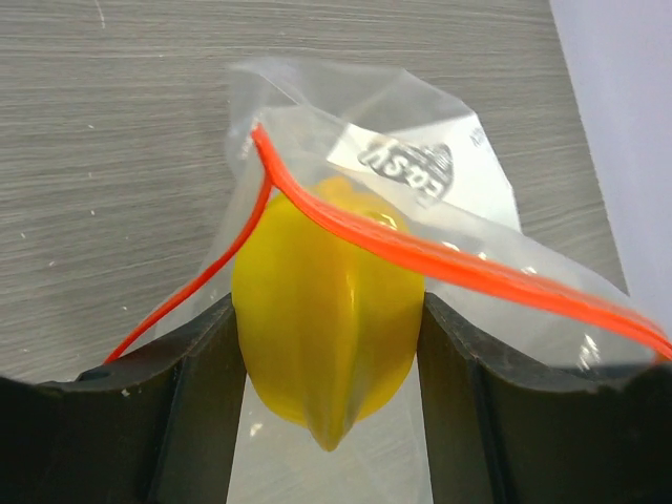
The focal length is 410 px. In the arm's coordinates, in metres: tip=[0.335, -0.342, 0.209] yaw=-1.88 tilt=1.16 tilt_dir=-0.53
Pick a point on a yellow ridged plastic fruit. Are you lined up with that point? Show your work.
Yellow ridged plastic fruit: at (330, 314)
Going straight down, the gripper lands at: (330, 300)
Offset right in the picture ≈ -0.017 m
Offset up in the picture ≈ -0.008 m
Picture right, in the arm's axes = (cos(yaw), sin(yaw)) = (cos(-1.88), sin(-1.88)) = (-0.304, -0.953)
Picture up, in the arm's axes = (-sin(yaw), cos(yaw)) = (0.953, -0.304)
Move = offset right * picture right + offset up * picture up = -0.017 * (-0.304, -0.953) + (-0.008) * (0.953, -0.304) = (-0.002, 0.019) m
Target = tip + move = (0.335, -0.342) + (-0.002, 0.019) = (0.333, -0.323) m
Length of the move = sqrt((-0.002)^2 + 0.019^2) = 0.019 m
Lined up (within 0.02 m)? 0.019 < 0.02, so yes
